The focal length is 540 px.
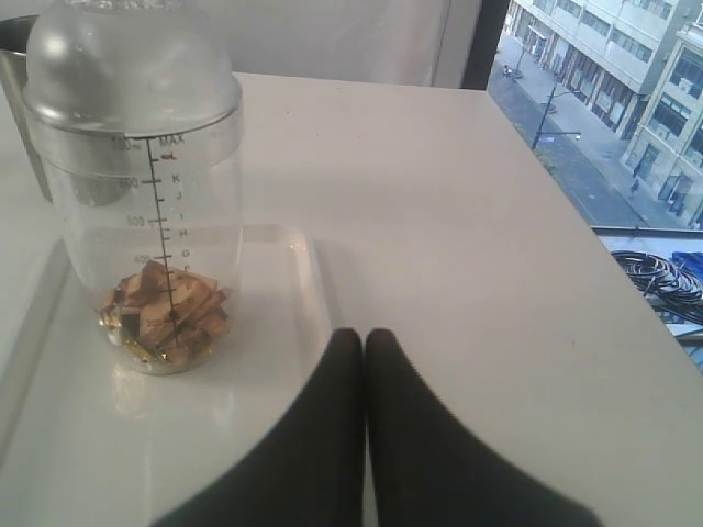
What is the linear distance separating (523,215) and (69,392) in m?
0.40

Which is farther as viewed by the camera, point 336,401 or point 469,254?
point 469,254

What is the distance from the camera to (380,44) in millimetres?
781

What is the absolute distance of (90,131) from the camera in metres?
0.20

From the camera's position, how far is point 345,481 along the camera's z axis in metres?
0.07

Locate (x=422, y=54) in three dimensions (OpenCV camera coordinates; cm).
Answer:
(10.6, -27.3, 80.1)

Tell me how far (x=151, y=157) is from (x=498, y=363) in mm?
249

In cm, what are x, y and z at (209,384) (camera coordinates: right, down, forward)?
(-8.0, 8.2, 30.7)

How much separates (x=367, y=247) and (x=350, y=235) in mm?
20

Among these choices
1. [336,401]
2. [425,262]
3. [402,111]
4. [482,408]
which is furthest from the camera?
[402,111]

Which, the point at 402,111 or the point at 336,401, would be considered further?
the point at 402,111

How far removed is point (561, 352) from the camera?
0.37m

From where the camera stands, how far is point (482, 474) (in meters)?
0.07

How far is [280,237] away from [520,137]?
384mm

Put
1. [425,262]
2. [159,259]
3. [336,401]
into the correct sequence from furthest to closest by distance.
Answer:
[425,262] > [159,259] > [336,401]

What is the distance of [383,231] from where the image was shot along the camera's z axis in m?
0.46

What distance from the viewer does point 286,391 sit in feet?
1.02

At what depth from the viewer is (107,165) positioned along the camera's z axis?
0.21 meters

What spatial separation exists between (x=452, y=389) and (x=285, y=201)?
225mm

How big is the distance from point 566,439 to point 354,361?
0.850ft

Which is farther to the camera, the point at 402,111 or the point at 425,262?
the point at 402,111

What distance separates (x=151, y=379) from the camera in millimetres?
304

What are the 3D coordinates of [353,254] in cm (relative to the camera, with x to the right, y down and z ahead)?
(0.2, 1.1, 42.5)
